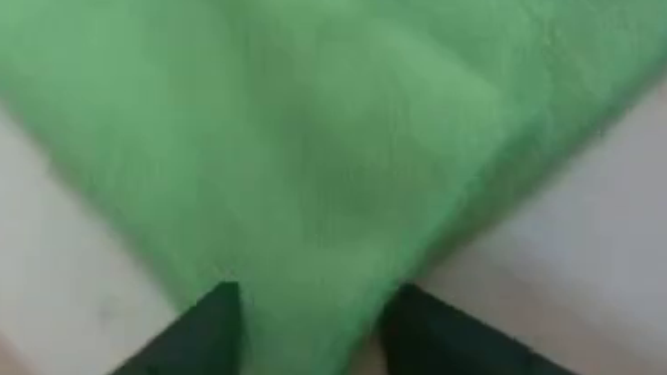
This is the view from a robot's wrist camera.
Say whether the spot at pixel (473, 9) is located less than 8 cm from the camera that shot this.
no
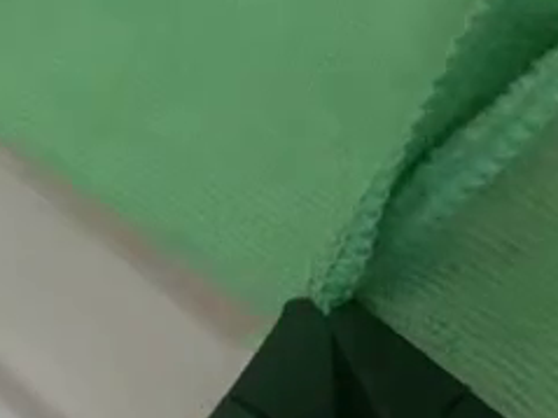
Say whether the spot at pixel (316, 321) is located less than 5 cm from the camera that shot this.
no
